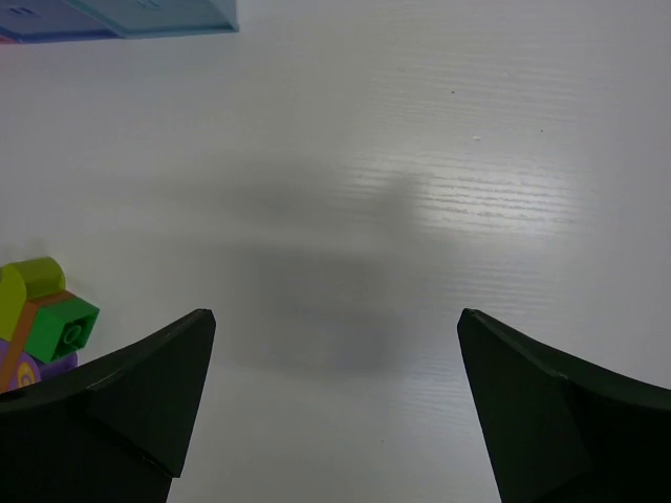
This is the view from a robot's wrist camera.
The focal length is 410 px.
What camera-frame translation would place the green brick at [64, 324] exactly where the yellow-green lego at [26, 280] is (left/right, up/down, forward/back)? Answer in mm. -> Left by 24 mm, up by 27 mm and forward by 1 mm.
Can you tell me if the green brick at [64, 324] is too wide for a gripper that opens to 80 mm? Answer yes or no. -> No.
